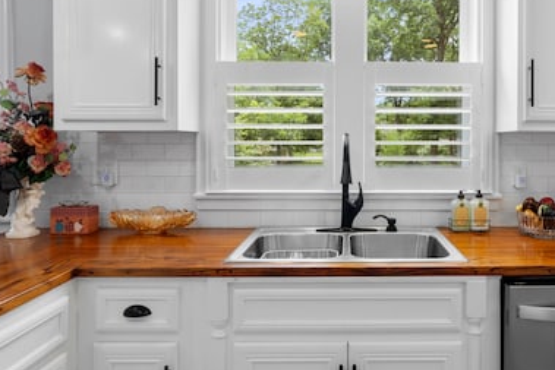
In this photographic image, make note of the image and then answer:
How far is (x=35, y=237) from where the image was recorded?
241 cm

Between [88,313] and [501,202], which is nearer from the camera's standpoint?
[88,313]

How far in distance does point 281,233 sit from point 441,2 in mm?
1382

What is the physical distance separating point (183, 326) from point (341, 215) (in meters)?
0.86

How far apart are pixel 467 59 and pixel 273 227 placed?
1263 millimetres

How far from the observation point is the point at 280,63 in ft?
7.88

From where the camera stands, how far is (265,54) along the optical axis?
248cm

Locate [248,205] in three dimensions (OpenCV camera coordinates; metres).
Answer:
(-0.13, 0.09, 2.46)

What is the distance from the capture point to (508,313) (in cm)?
164

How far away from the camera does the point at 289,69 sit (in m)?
2.40

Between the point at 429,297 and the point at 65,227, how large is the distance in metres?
1.63

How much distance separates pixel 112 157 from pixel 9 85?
51cm

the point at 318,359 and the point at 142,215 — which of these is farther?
the point at 142,215

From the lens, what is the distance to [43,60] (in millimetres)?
2538

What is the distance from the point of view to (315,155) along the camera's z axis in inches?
95.5

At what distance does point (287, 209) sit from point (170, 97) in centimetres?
75

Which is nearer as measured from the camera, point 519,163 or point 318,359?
point 318,359

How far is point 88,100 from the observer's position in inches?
85.4

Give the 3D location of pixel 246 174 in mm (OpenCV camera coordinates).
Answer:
(-139, -53, 2472)

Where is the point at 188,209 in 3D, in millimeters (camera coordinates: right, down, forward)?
(-413, 113, 2498)

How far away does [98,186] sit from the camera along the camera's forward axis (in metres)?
2.55
